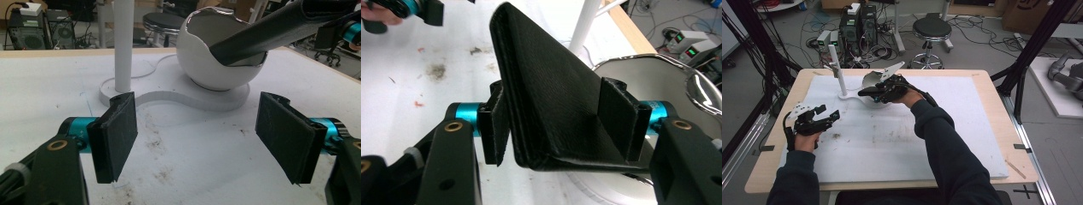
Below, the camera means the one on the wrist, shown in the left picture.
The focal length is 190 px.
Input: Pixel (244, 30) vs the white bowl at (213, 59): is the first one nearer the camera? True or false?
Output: True.
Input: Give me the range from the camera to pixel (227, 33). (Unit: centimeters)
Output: 31.5
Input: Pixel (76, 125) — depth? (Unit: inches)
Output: 3.1
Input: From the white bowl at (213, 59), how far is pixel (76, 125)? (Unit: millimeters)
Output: 191
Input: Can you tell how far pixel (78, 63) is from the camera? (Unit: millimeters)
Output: 306
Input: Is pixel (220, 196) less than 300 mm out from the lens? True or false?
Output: True.
